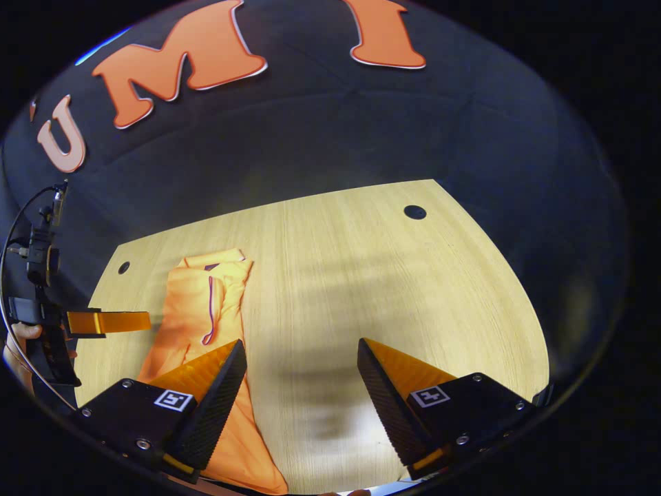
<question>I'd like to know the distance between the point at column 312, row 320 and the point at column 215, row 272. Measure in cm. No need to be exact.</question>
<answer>24 cm</answer>
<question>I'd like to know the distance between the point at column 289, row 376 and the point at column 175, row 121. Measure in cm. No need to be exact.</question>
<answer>58 cm</answer>
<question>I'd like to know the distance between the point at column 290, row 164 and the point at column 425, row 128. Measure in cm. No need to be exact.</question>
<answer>35 cm</answer>
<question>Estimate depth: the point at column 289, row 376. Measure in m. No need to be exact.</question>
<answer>0.27 m</answer>
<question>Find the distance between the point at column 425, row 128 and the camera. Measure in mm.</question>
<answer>424 mm</answer>
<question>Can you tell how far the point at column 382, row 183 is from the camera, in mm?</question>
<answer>581 mm</answer>
